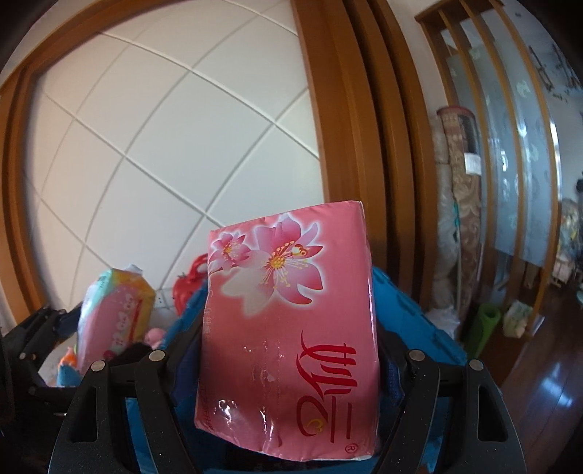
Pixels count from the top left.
lens-to-spot at pixel (x=439, y=220) distance: 79.7 cm.
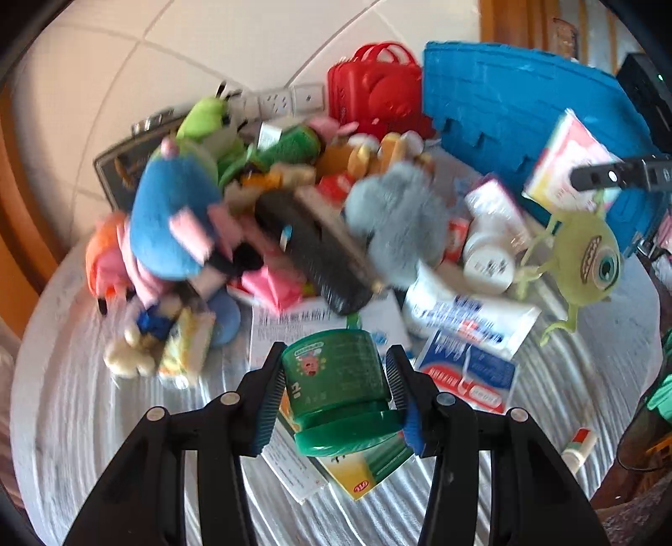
lens-to-spot at pixel (x=182, y=342) distance: 20.0 cm.
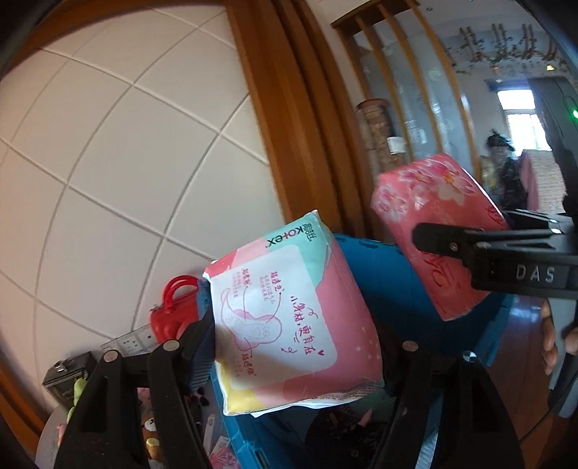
lens-to-spot at pixel (x=258, y=306) distance: 9.5 cm.
